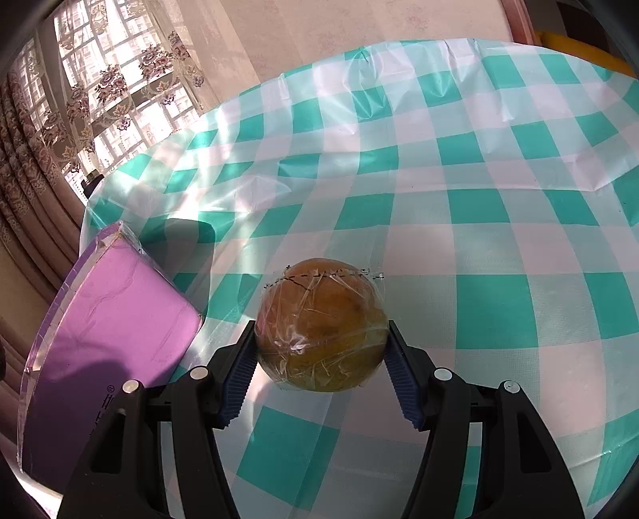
Input: Quick sanity check: the checked tablecloth located at (479, 208) more than 10 cm out from the camera?
Output: yes
Input: Depth ordering question: the spot at pixel (487, 368) in front of the spot at pixel (364, 72) relative to the camera?
Output: yes
Input: Estimate how far the checked tablecloth located at (479, 208) lies from the spot at pixel (364, 72) in the physical scene. Tell me briefly.
Output: Just about 27.6 cm.
